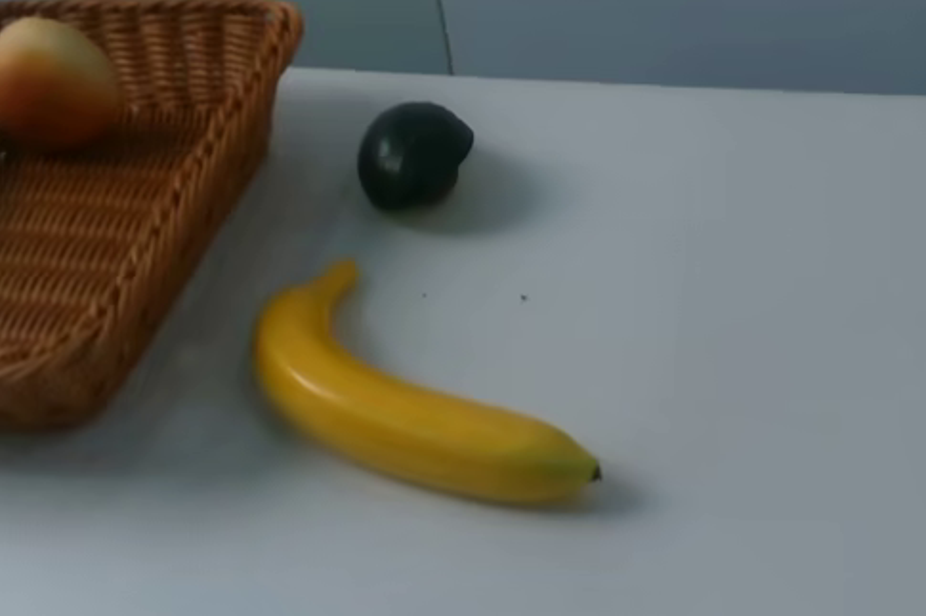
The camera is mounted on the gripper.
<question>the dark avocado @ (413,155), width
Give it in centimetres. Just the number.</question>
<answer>4.8</answer>
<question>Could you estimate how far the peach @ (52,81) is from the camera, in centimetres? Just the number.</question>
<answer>59.4</answer>
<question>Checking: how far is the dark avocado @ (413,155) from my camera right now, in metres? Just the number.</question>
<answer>0.575</answer>
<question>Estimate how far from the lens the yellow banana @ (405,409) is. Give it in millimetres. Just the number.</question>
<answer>454</answer>
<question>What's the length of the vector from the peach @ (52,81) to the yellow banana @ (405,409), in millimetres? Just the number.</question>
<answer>293</answer>
